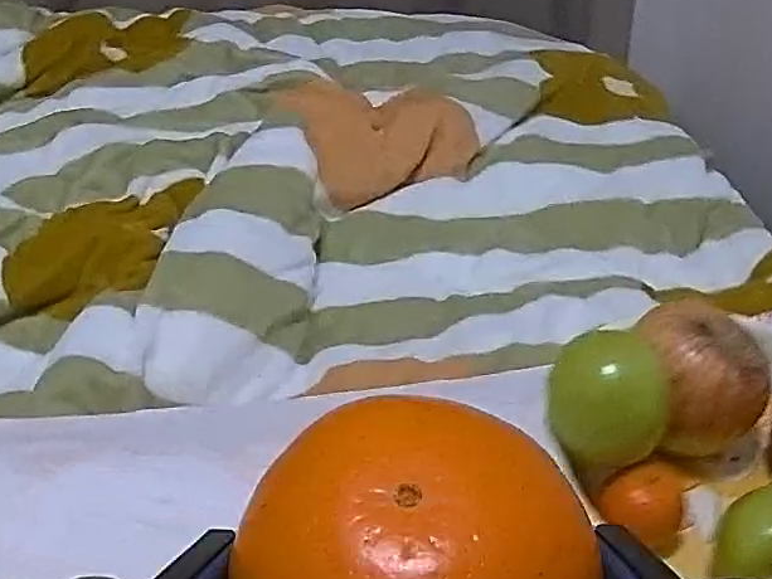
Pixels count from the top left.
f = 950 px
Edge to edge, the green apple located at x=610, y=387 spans 5cm.
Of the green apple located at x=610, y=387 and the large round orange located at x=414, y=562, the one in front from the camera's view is the large round orange.
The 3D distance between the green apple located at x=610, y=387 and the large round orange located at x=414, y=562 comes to 26cm.
